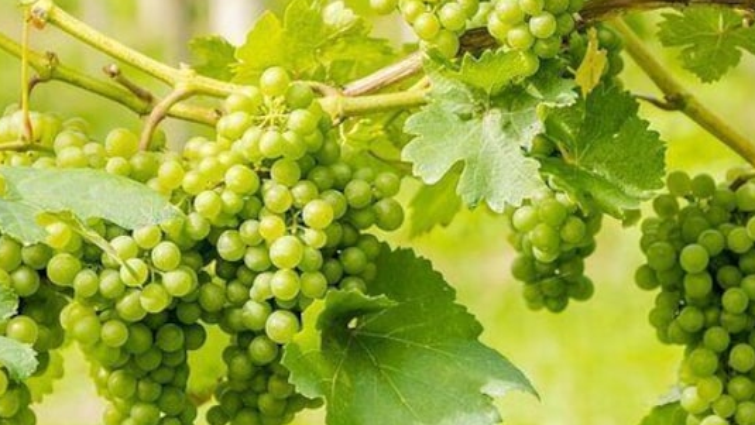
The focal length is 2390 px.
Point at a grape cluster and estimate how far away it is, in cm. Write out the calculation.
Location: (552, 249)
Opposite edges: (551, 189), (555, 311)
Size in pixels = √((555 - 551)² + (311 - 189)²) = 122 px
Physical size ≈ 6.3 cm
Depth = focal length · physical size / size in pixels = 2390 · 6.3 / 122 = 123.4 cm
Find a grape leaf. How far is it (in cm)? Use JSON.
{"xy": [48, 194], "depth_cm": 106.9}
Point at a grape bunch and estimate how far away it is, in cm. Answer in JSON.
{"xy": [274, 237], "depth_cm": 110.1}
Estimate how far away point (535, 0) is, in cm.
108.9
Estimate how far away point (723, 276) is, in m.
1.245
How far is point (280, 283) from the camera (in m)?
1.094
